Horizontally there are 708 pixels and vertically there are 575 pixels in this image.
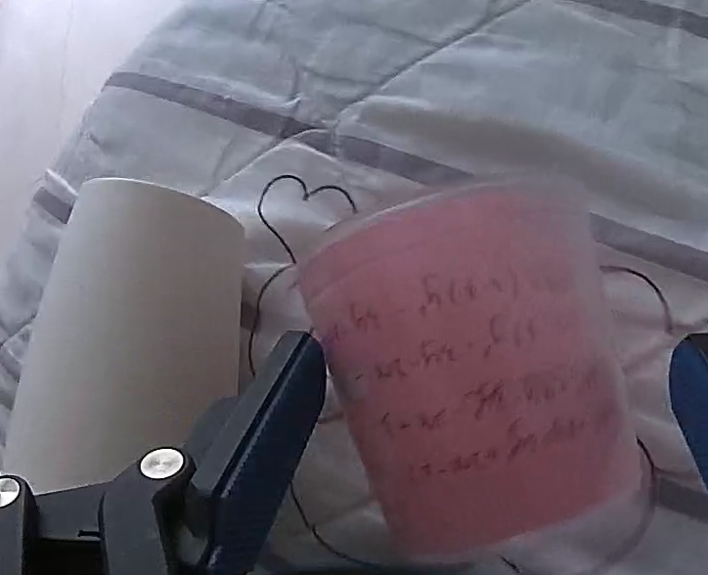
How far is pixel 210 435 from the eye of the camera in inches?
3.70

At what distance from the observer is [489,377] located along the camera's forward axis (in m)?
0.106

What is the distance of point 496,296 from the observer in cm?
10.6

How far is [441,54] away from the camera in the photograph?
16.9 centimetres

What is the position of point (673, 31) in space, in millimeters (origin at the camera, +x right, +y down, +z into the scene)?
(89, -72, 142)

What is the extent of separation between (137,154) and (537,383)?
0.557 ft

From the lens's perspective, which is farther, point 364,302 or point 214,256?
point 214,256

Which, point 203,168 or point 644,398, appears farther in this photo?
point 203,168

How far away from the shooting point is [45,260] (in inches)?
8.86

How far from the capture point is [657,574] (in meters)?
0.129

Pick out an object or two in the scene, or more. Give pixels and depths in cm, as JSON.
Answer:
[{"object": "round striped table", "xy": [701, 28], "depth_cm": 13.8}, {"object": "white cup", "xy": [134, 312], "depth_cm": 13.8}, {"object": "pink translucent cup", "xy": [481, 371], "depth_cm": 10.6}]

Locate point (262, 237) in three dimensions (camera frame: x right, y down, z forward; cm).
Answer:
(-2.8, -1.5, 18.5)

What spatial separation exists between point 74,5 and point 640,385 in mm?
1719

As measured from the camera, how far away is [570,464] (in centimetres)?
10.6

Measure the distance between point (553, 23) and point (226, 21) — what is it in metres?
0.120

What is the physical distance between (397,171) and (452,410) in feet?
0.273

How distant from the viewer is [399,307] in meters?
0.110

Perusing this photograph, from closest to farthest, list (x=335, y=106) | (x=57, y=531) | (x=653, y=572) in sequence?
(x=57, y=531) → (x=653, y=572) → (x=335, y=106)
